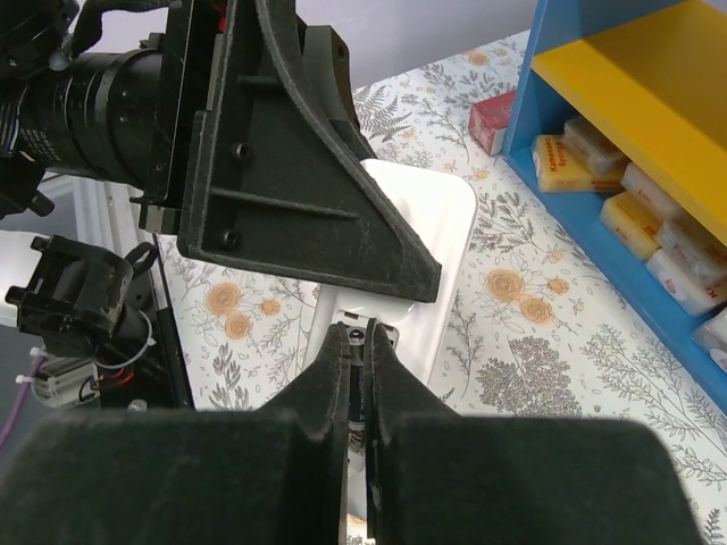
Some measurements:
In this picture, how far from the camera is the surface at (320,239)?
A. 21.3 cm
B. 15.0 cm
B

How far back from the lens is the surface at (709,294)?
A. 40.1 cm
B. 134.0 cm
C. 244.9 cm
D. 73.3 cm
A

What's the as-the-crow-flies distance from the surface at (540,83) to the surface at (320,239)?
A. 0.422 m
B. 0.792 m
A

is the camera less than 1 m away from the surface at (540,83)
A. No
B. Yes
B

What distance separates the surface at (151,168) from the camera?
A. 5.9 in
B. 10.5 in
A

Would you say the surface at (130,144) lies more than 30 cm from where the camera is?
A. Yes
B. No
B

